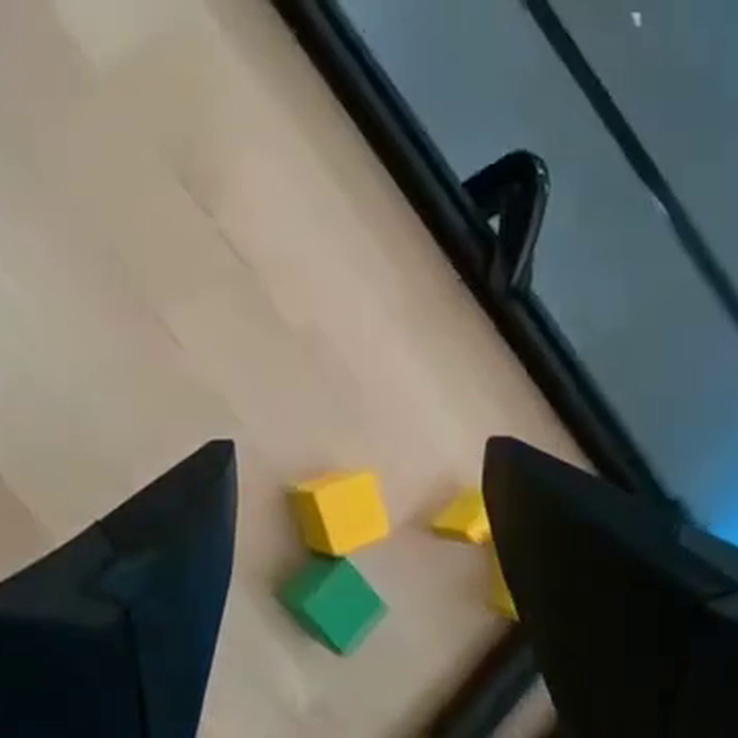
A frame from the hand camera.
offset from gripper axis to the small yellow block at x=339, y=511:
Right 8 millimeters and down 106 millimeters.
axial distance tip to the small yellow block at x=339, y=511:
158 millimeters.
